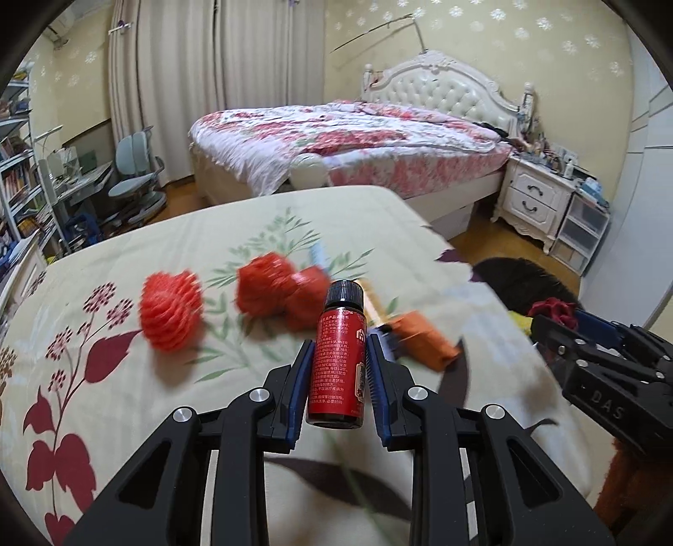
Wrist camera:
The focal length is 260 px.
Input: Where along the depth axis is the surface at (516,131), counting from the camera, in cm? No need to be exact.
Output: About 142 centimeters from the camera.
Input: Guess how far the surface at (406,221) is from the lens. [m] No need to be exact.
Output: Estimated at 0.34 meters.
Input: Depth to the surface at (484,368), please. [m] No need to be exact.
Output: The camera is 0.17 meters from the surface at (484,368).
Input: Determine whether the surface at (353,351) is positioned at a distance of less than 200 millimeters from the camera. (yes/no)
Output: Yes
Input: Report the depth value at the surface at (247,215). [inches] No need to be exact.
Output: It's roughly 13 inches from the lens.
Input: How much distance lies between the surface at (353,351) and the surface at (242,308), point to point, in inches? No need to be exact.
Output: ~5 inches
